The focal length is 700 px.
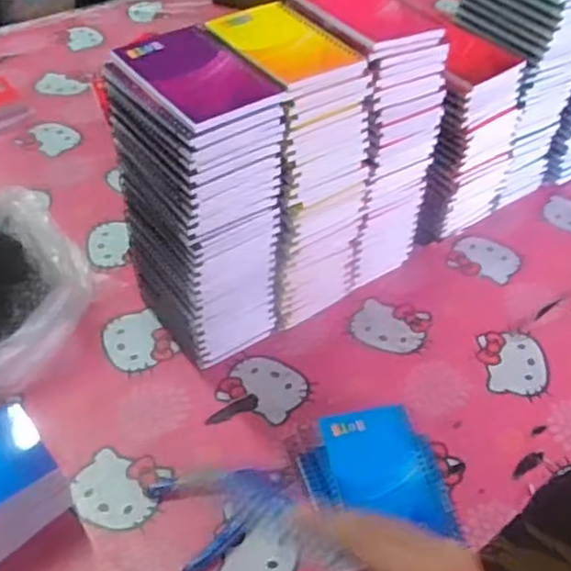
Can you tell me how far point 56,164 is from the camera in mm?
968

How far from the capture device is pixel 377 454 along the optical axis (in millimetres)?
621

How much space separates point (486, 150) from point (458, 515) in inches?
16.06

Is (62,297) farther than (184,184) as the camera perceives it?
Yes

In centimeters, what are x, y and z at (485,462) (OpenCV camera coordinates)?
(18.5, 16.4, 65.0)

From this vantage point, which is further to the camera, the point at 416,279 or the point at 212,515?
the point at 416,279

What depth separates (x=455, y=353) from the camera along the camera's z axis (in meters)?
0.739

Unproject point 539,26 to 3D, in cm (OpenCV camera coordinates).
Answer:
(26.9, -27.5, 73.6)

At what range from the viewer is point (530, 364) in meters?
0.732

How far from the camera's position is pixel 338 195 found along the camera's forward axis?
0.675 metres

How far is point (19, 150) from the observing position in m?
0.985

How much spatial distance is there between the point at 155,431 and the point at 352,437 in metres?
0.185

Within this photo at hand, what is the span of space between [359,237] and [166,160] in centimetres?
26.0

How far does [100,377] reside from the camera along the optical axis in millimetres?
711

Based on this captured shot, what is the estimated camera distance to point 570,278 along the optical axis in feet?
2.724

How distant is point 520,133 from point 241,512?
0.535 metres

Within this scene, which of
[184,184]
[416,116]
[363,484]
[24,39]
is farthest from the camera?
[24,39]

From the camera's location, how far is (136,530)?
599 mm

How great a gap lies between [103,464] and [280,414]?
0.555 feet

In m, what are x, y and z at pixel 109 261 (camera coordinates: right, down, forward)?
(-0.205, -0.029, 0.825)

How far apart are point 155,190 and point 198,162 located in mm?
87

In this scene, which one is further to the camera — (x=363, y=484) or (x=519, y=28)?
(x=519, y=28)

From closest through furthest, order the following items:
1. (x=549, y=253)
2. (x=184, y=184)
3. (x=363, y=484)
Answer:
(x=184, y=184) → (x=363, y=484) → (x=549, y=253)
